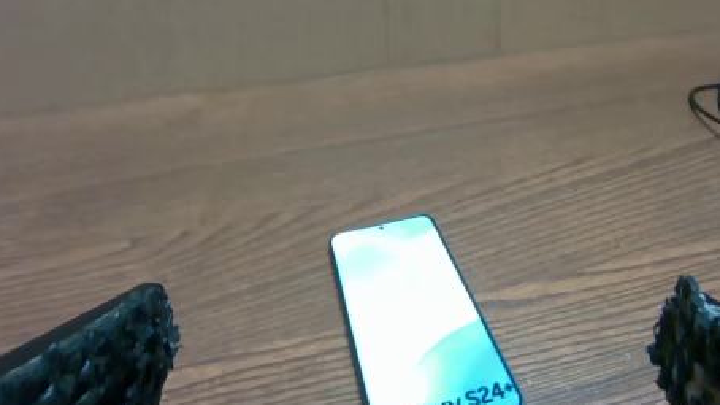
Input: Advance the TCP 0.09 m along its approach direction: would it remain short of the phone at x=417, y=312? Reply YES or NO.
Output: YES.
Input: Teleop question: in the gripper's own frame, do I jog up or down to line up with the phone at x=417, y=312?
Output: Down.
